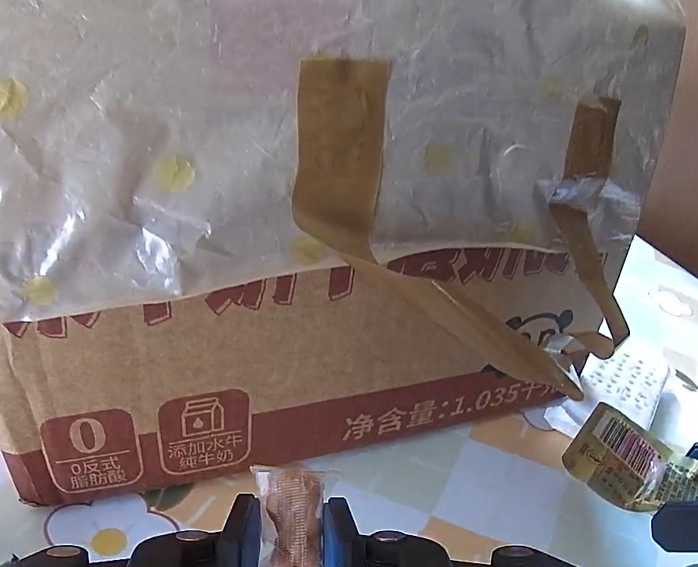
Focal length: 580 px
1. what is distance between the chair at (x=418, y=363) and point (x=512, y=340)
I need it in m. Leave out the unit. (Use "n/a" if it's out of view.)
n/a
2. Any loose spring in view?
no
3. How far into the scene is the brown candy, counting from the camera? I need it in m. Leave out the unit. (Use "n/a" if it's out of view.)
0.133
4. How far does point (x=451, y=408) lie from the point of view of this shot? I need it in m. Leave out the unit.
0.269
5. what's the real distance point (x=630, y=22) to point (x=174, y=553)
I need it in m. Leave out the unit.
0.230
